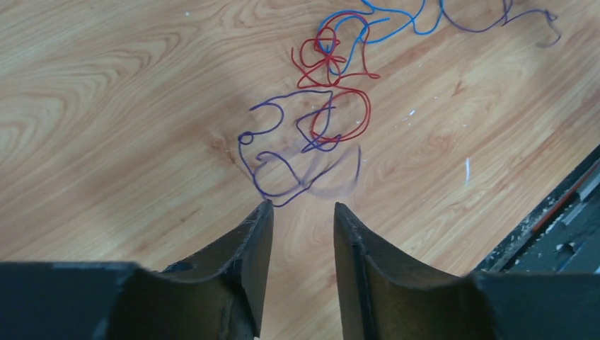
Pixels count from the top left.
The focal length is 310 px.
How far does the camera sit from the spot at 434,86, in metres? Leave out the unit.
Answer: 0.350
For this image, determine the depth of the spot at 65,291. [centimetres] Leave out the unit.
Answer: 3.2
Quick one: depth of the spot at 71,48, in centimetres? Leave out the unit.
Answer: 22.9
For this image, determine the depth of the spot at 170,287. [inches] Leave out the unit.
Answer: 1.6
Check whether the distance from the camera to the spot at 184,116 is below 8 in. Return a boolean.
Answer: False
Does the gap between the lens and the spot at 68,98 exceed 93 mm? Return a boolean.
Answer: True
